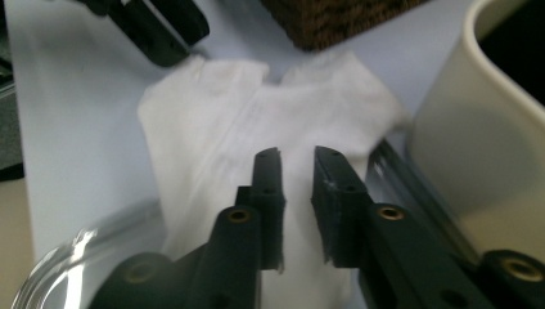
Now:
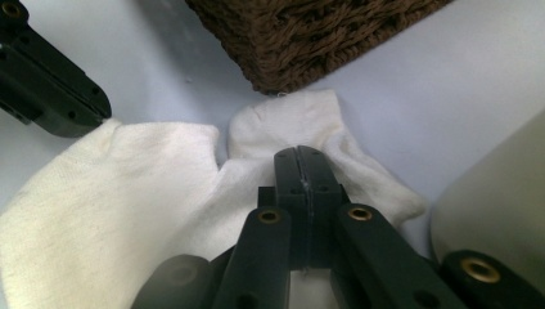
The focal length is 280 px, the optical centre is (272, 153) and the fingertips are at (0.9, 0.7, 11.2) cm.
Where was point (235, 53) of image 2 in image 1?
[283, 20]
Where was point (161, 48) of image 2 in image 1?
[225, 14]
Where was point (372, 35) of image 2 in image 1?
[381, 13]
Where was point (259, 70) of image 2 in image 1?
[301, 31]
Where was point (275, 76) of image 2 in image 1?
[311, 36]
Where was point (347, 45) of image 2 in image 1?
[363, 19]
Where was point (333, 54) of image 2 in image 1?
[352, 24]
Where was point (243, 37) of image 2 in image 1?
[291, 7]
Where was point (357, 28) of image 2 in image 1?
[371, 7]
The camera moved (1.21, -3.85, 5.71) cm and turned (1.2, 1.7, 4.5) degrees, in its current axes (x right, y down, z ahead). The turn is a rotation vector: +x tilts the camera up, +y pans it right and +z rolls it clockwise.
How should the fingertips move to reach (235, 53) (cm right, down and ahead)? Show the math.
Same point in image 1: (283, 20)
Lens distortion: small
Without the rotation = (283, 20) rotated by (-1.2, -1.7, -4.5) degrees = (264, 27)
Disparity in x = 264 - 235 = 29 px
Pixels from centre = 264 - 272 = -8 px
Depth = (focal length * move right - pixels from centre * move ahead) / disparity = (280 * 1.21 - (-8) * 5.71) / 29 = (338.8 - (-45.68)) / 29 = 384.48 / 29 = 13.3 cm
Right of the camera = (x - centre x) * depth / focal length = (235 - 272) * 13.3 / 280 = -1.8 cm
Down from the camera = (y - centre y) * depth / focal length = (53 - 153) * 13.3 / 280 = -4.8 cm
Offset = (right, down, depth) - fingertips = (-1.8, -4.8, 13.3) - (0.9, 0.7, 11.2) = (-2.7, -5.5, 2.1) cm
Between the fingers? no
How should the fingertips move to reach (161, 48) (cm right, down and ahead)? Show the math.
Same point in image 1: (225, 14)
Lens distortion: small
Without the rotation = (225, 14) rotated by (-1.2, -1.7, -4.5) degrees = (206, 25)
Disparity in x = 206 - 161 = 45 px
Pixels from centre = 206 - 272 = -66 px
Depth = (focal length * move right - pixels from centre * move ahead) / disparity = (280 * 1.21 - (-66) * 5.71) / 45 = (338.8 - (-376.86)) / 45 = 715.66 / 45 = 15.9 cm
Right of the camera = (x - centre x) * depth / focal length = (161 - 272) * 15.9 / 280 = -6.3 cm
Down from the camera = (y - centre y) * depth / focal length = (48 - 153) * 15.9 / 280 = -6.0 cm
Offset = (right, down, depth) - fingertips = (-6.3, -6.0, 15.9) - (0.9, 0.7, 11.2) = (-7.2, -6.7, 4.7) cm
Between the fingers? no
